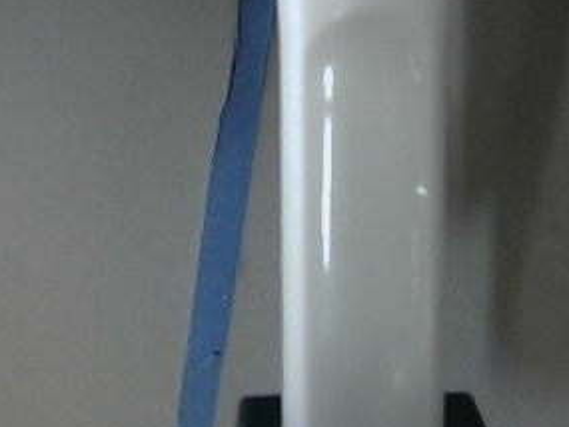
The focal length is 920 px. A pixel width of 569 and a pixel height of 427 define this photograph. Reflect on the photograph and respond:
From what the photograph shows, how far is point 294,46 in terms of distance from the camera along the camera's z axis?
0.430 ft

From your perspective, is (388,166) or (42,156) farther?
(42,156)

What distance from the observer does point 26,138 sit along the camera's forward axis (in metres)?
0.233

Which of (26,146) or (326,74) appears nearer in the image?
(326,74)

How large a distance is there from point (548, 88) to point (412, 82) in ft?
0.218

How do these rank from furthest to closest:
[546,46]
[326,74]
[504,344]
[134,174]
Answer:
[134,174] → [504,344] → [546,46] → [326,74]

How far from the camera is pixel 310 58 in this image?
12.9cm

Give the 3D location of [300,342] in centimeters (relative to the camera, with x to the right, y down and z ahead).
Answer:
(0.2, 1.8, 13.7)

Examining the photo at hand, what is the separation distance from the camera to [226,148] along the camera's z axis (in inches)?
8.42

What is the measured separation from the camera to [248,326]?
0.227 meters

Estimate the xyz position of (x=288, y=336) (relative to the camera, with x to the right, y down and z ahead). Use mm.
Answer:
(1, 18, 139)

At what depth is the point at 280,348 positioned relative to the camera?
22.5cm

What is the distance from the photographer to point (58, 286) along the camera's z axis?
9.60 inches

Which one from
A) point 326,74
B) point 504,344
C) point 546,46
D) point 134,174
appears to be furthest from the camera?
point 134,174

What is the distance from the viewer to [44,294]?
0.246 meters

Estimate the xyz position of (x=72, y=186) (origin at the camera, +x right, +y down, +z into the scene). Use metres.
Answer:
(-0.053, -0.007, 0.233)

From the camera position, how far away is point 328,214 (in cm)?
13.1

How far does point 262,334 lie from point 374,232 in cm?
10.0

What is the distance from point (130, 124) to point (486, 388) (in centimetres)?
10.2

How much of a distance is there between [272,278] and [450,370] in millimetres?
45

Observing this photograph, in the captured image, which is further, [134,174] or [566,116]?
[134,174]

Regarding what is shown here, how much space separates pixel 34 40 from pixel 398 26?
0.125 metres

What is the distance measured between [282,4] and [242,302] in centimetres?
10.6
